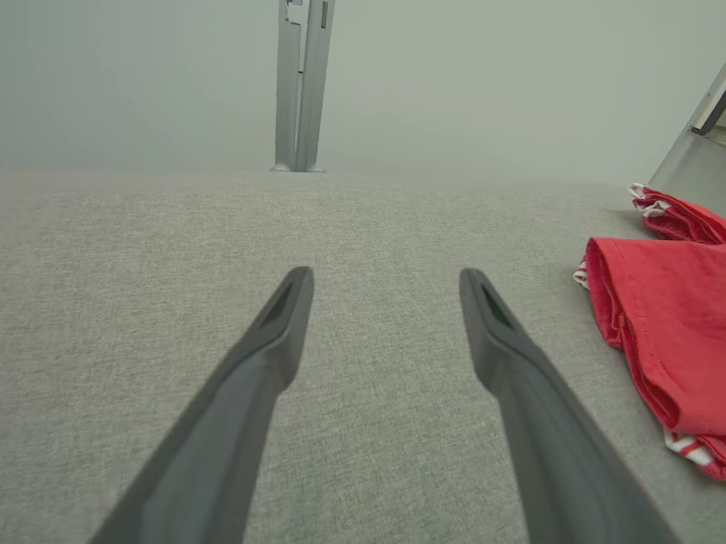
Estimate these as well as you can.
### Find the distance between the spot at (510, 73) and the camera.
Its depth is about 68.6 cm.

### Depth to the spot at (302, 50), please.
I'd say 56.6 cm.

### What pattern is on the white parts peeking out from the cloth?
Red and white stripes

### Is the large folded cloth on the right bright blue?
No, the large folded cloth is red.

### Need to know how much deeper the spot at (676, 121) is than the point located at (313, 89).
About 27.5 cm further away.

### The spot at (687, 113) vs the spot at (175, 280): how much deeper into the scene is the first?
Close to 65.8 cm.

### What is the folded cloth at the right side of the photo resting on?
A grey fabric-like surface

